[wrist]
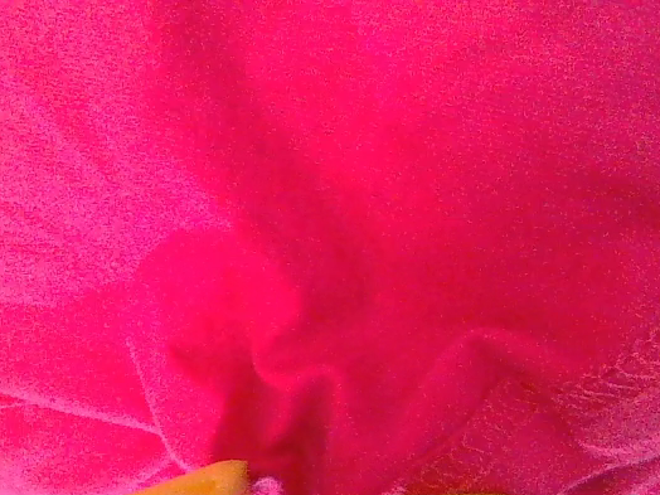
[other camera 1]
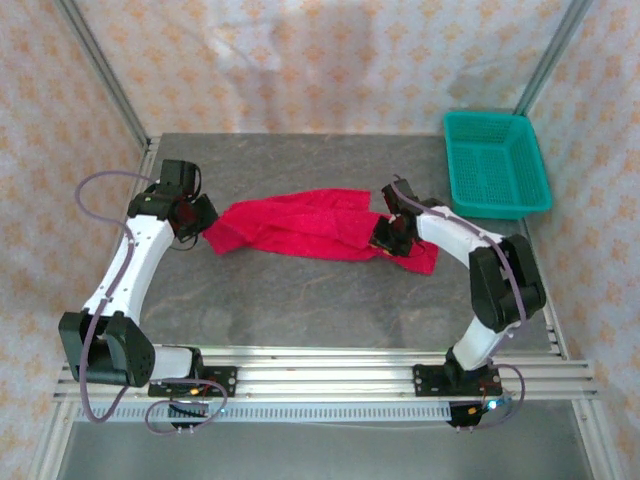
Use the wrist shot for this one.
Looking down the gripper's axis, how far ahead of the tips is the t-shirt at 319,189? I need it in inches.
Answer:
About 0.8 inches, forward only.
